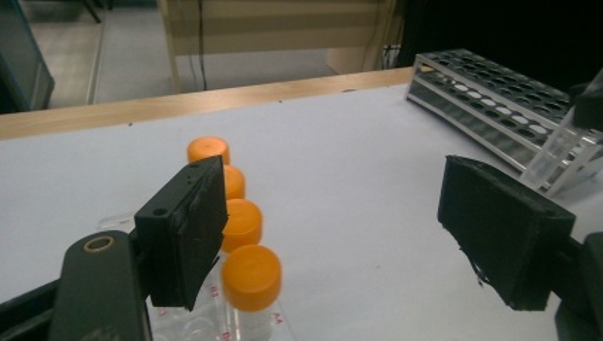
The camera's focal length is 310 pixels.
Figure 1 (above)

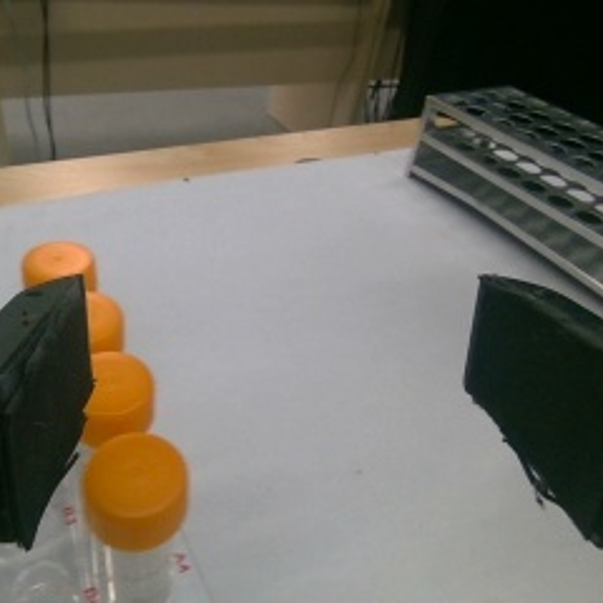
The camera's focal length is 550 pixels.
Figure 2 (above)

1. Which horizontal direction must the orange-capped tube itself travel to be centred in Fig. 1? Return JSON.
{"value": "right"}
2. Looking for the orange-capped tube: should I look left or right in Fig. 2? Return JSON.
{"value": "left"}
